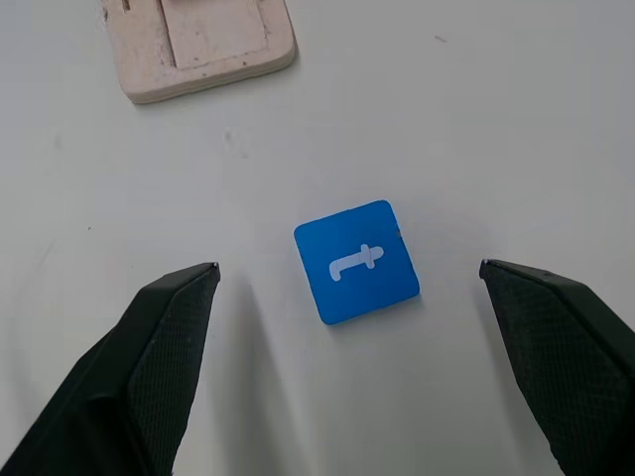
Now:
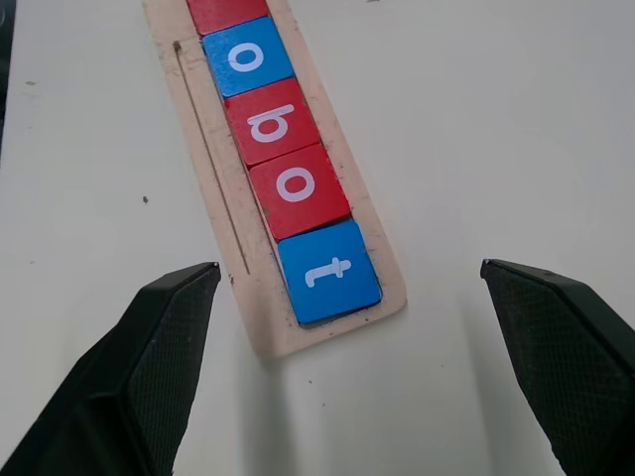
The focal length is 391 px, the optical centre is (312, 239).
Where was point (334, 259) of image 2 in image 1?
moved
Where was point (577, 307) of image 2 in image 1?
on the gripper
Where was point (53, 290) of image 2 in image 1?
out of view
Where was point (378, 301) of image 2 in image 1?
moved
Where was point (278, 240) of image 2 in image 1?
moved
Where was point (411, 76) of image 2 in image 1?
out of view
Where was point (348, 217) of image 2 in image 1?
moved
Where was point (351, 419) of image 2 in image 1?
[263, 253]
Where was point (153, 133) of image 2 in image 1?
out of view
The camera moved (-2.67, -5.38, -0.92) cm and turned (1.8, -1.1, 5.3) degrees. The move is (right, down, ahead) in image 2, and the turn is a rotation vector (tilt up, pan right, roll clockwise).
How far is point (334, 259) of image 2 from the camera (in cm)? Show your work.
In image 1: it moved, so can't triangulate
Depth: about 13.9 cm
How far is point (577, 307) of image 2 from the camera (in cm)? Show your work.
In image 1: it moves with the camera, so can't triangulate
Depth: about 6.9 cm
